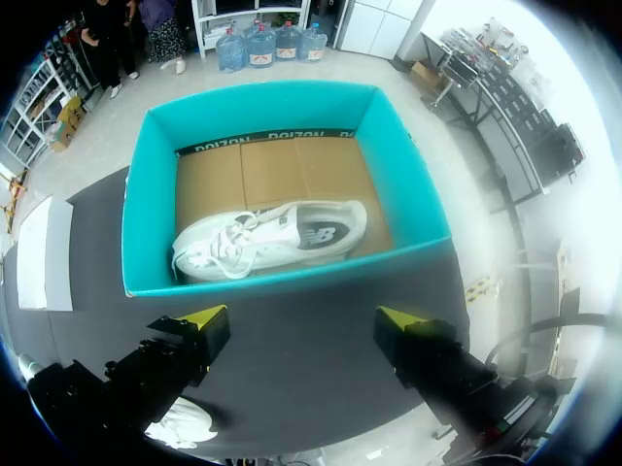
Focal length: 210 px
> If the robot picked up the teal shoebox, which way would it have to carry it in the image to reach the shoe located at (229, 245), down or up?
down
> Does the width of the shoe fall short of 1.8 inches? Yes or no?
no
